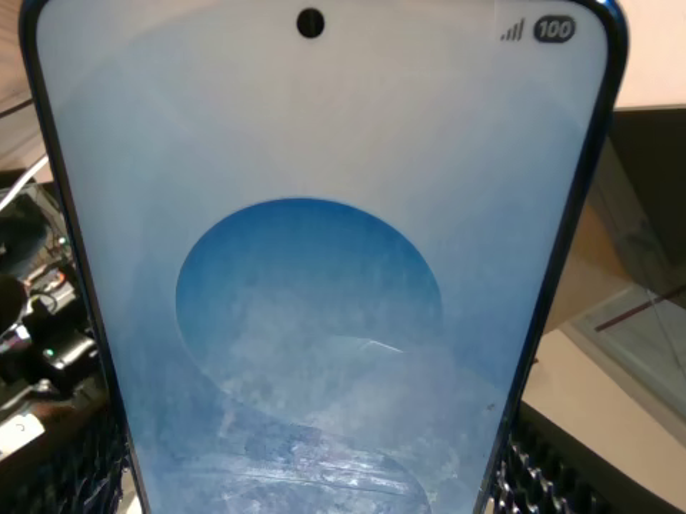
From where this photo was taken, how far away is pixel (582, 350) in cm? It's roughly 292.8 cm from the lens.
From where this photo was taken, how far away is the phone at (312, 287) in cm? It's roughly 7.4 cm from the lens.
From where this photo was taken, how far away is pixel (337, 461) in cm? It's roughly 9.2 cm from the lens.
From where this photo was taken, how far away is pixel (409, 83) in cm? It's roughly 6.2 cm from the lens.
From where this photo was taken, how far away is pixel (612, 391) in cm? It's roughly 272.2 cm from the lens.
